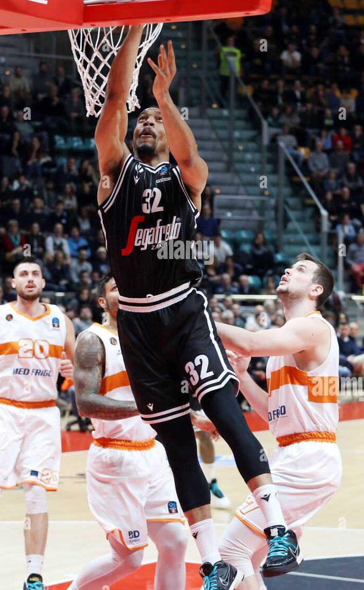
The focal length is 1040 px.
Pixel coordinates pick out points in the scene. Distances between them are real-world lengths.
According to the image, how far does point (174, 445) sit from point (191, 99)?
15.7 m

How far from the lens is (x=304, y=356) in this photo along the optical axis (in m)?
5.58

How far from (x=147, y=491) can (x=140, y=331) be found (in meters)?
1.66

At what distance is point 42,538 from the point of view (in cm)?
644

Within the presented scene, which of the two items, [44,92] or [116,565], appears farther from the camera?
[44,92]

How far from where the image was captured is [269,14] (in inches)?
942

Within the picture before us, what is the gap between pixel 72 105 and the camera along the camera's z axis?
1804 centimetres

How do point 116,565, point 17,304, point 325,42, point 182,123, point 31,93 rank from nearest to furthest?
point 182,123
point 116,565
point 17,304
point 31,93
point 325,42

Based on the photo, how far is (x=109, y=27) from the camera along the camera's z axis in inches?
222

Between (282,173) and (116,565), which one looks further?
(282,173)

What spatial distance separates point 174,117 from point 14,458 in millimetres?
3233

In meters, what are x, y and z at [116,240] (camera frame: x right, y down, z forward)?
(-0.29, -0.24, 4.61)

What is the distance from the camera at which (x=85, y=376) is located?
600 cm

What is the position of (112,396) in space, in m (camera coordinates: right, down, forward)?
(-0.41, 0.60, 6.12)

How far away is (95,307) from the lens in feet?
48.5

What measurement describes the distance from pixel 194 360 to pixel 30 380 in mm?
2824

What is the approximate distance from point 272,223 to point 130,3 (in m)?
14.6

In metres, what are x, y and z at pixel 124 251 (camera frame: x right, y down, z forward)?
(-0.25, -0.19, 4.58)

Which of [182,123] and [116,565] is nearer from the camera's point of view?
[182,123]

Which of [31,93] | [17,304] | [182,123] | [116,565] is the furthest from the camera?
[31,93]

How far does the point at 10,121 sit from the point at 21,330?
10781 mm

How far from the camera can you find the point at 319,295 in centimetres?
571

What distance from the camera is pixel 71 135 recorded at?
58.6 ft
